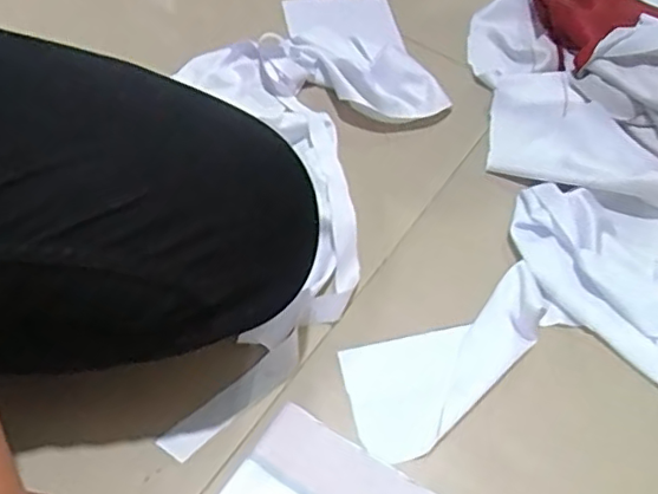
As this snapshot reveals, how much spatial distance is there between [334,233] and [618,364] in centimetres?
22.3

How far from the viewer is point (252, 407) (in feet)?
1.453

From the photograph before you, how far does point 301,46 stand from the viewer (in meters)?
0.629

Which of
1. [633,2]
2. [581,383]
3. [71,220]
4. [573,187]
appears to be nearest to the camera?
[71,220]

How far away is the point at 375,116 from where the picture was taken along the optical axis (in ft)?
1.908

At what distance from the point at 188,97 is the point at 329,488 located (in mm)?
245

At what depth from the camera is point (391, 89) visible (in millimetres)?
613

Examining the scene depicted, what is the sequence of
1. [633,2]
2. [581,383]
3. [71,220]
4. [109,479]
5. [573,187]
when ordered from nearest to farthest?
1. [71,220]
2. [109,479]
3. [581,383]
4. [573,187]
5. [633,2]

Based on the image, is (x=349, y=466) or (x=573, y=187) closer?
(x=349, y=466)

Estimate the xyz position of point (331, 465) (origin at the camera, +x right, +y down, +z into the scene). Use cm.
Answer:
(0.2, 13.5, 42.2)

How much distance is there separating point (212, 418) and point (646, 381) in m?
0.293

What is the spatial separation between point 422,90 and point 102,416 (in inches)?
14.68

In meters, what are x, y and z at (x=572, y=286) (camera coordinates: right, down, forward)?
(0.178, 0.029, 0.486)

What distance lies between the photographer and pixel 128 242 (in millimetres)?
336

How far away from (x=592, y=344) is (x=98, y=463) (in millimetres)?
335

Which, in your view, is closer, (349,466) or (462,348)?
(349,466)

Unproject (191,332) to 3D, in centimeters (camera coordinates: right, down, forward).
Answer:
(-7.4, 4.6, 37.3)

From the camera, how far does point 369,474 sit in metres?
0.419

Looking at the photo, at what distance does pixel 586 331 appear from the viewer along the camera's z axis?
1.562 ft

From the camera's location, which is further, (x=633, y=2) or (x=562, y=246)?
(x=633, y=2)

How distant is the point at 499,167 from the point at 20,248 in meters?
0.383

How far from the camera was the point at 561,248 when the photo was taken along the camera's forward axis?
0.501 m

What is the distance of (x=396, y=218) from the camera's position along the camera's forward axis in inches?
22.22
